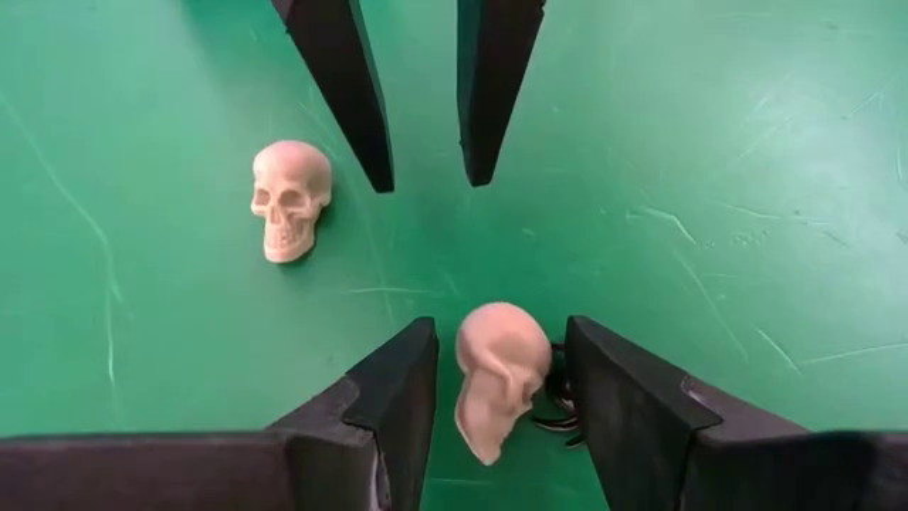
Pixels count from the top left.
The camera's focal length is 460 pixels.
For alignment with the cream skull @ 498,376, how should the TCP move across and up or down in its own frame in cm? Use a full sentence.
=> Pointing the fingers straight at the cream skull @ 498,376 calls for a shift of 0.1 centimeters to the left and 0.5 centimeters down.
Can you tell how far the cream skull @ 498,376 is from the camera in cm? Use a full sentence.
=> The distance between the lens and the cream skull @ 498,376 is 10.3 centimeters.
